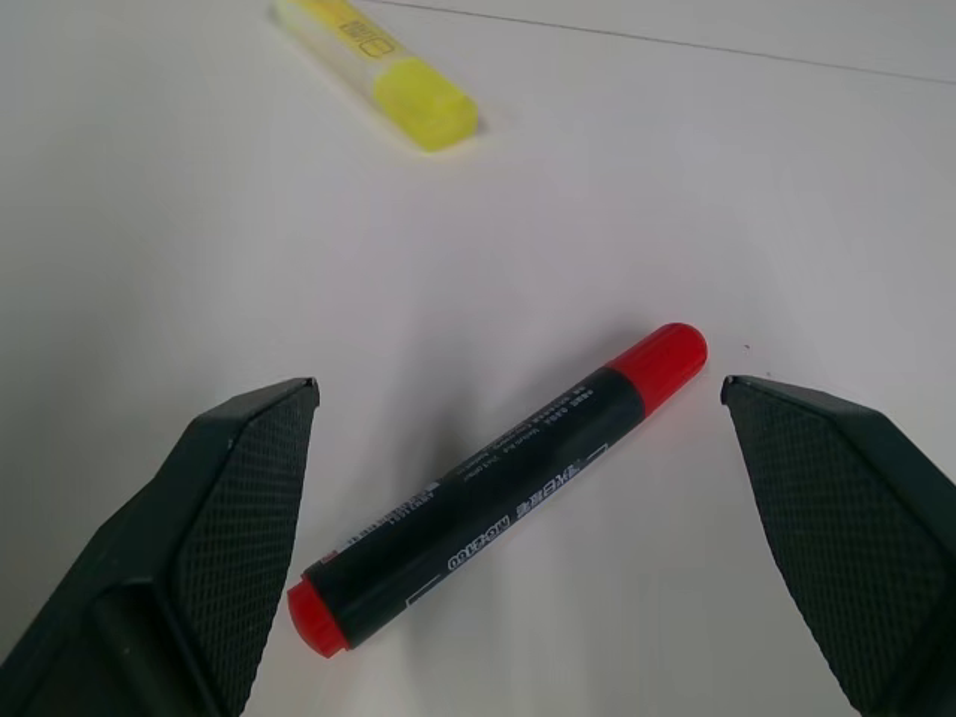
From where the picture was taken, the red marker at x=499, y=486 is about 13 cm away.
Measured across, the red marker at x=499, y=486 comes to 2 cm.
